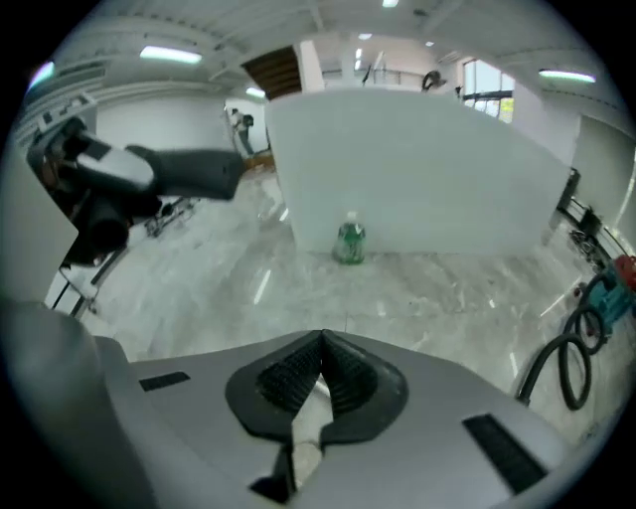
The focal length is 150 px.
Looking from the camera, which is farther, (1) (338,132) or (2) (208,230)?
(2) (208,230)

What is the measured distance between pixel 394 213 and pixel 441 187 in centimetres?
19.4

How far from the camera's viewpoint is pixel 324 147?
16.34 inches

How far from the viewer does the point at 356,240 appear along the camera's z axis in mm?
517

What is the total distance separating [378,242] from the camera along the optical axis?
0.61 metres

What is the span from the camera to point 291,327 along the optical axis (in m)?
0.44

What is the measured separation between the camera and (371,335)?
1.310ft

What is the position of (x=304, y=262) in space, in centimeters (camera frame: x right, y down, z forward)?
(-7.2, 3.7, 65.2)

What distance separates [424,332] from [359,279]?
0.28 m

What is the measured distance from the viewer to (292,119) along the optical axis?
369 mm

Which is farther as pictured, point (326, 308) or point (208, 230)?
point (208, 230)

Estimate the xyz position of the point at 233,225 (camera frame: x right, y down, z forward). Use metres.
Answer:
(-0.678, -0.226, 1.052)

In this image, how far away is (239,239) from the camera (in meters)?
0.88

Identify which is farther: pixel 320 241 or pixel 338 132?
pixel 320 241

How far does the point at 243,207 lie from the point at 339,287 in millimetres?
1245

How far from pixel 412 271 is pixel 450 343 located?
0.966 ft

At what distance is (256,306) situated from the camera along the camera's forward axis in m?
0.51

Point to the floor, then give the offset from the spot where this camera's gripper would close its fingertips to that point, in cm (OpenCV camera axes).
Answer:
[447, 287], offset (48.6, 7.3, 36.0)
